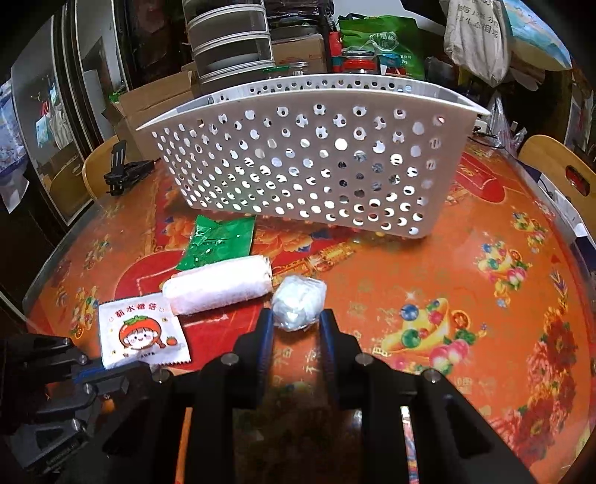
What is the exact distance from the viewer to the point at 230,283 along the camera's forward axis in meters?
0.145

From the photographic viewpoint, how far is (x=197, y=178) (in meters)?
0.199

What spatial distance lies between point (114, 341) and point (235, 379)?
0.108 meters

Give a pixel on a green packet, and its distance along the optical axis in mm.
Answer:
[220,242], 199 mm

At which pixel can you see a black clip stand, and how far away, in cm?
(123, 171), 34.3 cm

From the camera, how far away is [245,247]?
18.8cm

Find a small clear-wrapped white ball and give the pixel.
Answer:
(298, 302)

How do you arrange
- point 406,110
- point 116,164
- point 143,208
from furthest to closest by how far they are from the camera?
point 116,164 → point 143,208 → point 406,110

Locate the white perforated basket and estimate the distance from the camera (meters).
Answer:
(309,163), 0.149 meters

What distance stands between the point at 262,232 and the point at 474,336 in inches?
8.01

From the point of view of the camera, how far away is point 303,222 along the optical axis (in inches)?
8.64

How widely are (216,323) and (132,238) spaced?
0.197 m

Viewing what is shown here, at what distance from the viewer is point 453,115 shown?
0.084m

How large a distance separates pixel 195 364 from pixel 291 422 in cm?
7.7

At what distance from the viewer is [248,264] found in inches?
6.06

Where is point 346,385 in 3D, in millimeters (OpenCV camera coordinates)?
(18, 45, 69)

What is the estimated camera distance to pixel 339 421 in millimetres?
104

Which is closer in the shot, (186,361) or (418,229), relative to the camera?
(186,361)

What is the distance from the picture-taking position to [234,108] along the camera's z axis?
0.408 ft

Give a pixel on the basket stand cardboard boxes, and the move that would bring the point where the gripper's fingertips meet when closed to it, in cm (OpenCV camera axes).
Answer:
(156, 104), offset (-33.3, -39.9, 25.5)

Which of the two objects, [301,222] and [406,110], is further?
[301,222]

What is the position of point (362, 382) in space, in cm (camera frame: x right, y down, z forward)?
(2.4, 4.5, 7.0)

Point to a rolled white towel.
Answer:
[220,287]
